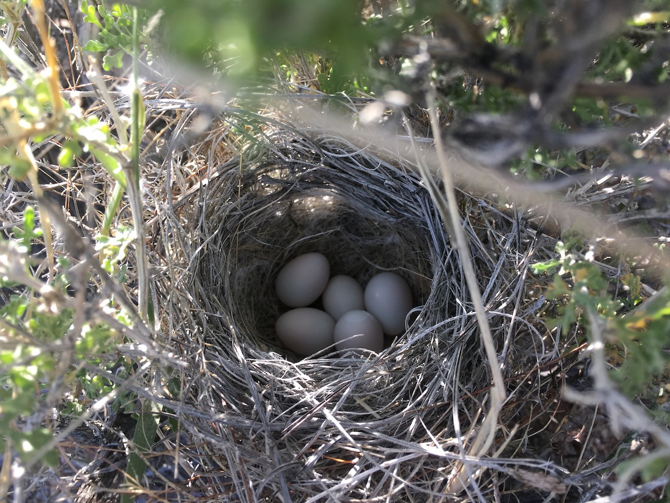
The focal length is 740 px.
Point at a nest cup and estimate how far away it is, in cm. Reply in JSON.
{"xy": [309, 227], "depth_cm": 25.4}
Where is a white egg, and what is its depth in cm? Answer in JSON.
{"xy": [388, 301], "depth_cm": 23.8}
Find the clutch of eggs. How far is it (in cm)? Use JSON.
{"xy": [339, 306], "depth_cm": 24.8}
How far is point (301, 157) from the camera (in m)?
0.22
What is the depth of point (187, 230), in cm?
21.2
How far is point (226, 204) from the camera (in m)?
0.22
